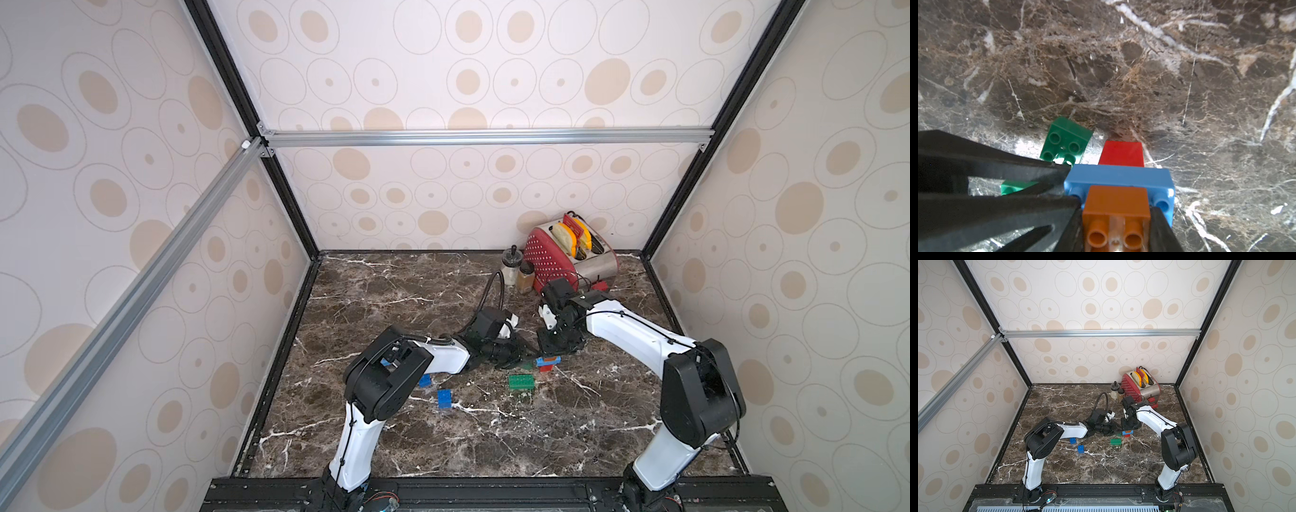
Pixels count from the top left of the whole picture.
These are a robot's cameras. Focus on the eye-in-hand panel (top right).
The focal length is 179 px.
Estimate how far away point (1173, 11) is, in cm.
12.9
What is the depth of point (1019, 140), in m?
0.165
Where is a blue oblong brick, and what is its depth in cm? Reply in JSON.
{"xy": [1119, 175], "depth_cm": 11.0}
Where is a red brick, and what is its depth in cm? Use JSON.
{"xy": [1122, 153], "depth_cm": 14.1}
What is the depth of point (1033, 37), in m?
0.141
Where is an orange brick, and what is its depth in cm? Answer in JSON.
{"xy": [1115, 203], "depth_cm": 8.8}
